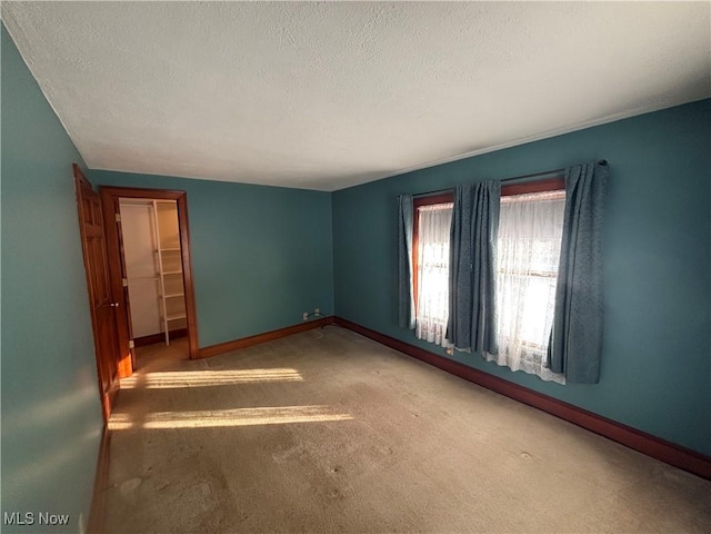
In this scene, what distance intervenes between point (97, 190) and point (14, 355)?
277 cm

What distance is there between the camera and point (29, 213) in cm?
107

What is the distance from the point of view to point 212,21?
3.12 ft

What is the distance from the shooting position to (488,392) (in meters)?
2.68

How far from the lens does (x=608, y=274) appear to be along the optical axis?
1.98 meters

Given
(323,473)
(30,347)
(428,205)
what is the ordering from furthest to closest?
(428,205)
(323,473)
(30,347)

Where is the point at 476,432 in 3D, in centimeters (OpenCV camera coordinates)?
(91, 124, 214)

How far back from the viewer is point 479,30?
1.02 m

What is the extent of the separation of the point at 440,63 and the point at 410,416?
7.80 feet

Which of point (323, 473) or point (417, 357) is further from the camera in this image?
point (417, 357)

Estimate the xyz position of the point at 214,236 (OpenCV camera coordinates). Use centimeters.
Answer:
(-176, -38, 357)

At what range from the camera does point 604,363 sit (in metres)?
2.03

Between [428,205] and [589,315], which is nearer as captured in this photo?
[589,315]

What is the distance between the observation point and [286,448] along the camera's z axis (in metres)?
2.00

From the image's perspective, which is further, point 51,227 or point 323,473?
point 323,473

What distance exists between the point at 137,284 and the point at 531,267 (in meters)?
4.79

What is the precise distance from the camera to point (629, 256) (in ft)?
6.20

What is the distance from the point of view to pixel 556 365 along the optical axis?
7.04 feet

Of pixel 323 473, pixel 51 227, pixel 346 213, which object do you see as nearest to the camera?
pixel 51 227

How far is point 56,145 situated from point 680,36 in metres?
2.90

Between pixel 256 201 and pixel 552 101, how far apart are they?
3.33m

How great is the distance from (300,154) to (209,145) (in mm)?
709

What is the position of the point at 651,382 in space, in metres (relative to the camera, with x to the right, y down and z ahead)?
(1.93, 0.75, 1.86)
